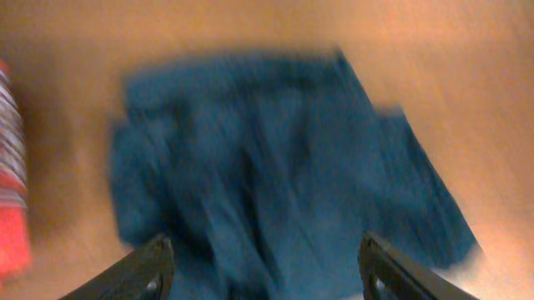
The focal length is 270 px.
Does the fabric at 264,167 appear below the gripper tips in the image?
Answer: no
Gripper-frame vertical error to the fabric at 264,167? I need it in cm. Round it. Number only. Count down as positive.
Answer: 7
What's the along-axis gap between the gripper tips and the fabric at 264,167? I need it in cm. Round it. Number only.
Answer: 19
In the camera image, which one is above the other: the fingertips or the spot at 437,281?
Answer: the fingertips
